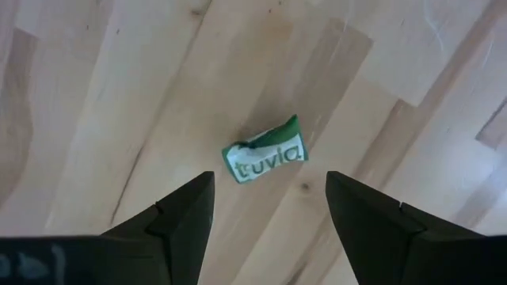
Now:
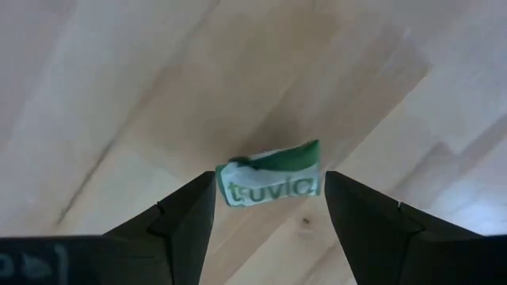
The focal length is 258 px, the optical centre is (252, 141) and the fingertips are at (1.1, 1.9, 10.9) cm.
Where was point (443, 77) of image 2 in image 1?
[385, 47]
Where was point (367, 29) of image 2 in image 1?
[315, 23]
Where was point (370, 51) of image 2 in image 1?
[322, 38]
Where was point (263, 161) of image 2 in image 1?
[257, 141]
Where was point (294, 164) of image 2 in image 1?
[281, 137]
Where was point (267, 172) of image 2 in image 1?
[262, 149]
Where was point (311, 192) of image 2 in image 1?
[300, 158]
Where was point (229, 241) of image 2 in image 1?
[246, 214]
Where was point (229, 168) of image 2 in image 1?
[232, 151]
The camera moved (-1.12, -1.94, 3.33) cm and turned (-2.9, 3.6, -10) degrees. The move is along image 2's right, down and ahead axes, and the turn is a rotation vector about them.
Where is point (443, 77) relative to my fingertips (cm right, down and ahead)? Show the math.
In image 1: (385, 47)
Lens distortion: small
With the camera's turn undone = (385, 47) rotated by (2.9, -3.6, 10) degrees = (382, 58)
Parallax in x = 382 - 443 = -61 px
Pixels from centre = 382 - 252 = 130 px
Depth = (focal length * move right - pixels from centre * move ahead) / parallax = (258 * (-1.12) - 130 * 3.33) / (-61) = (-288.96 - 432.9) / (-61) = -721.86 / (-61) = 11.8 cm
Right of the camera = (x - centre x) * depth / focal length = (443 - 252) * 11.8 / 258 = 8.7 cm
Down from the camera = (y - centre y) * depth / focal length = (77 - 141) * 11.8 / 258 = -2.9 cm
Offset = (right, down, depth) - fingertips = (8.7, -2.9, 11.8) - (1.1, 1.9, 10.9) = (7.6, -4.8, 0.9) cm
Would closing now pinch that exact spot? no
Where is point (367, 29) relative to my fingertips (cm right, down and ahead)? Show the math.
In image 1: (315, 23)
Lens distortion: small
With the camera's turn undone = (315, 23) rotated by (2.9, -3.6, 10) degrees = (320, 20)
Parallax in x = 320 - 367 = -47 px
Pixels from centre = 320 - 252 = 68 px
Depth = (focal length * move right - pixels from centre * move ahead) / parallax = (258 * (-1.12) - 68 * 3.33) / (-47) = (-288.96 - 226.44) / (-47) = -515.4 / (-47) = 11.0 cm
Right of the camera = (x - centre x) * depth / focal length = (367 - 252) * 11.0 / 258 = 4.9 cm
Down from the camera = (y - centre y) * depth / focal length = (29 - 141) * 11.0 / 258 = -4.8 cm
Offset = (right, down, depth) - fingertips = (4.9, -4.8, 11.0) - (1.1, 1.9, 10.9) = (3.8, -6.7, 0.1) cm
Would closing now pinch that exact spot? no
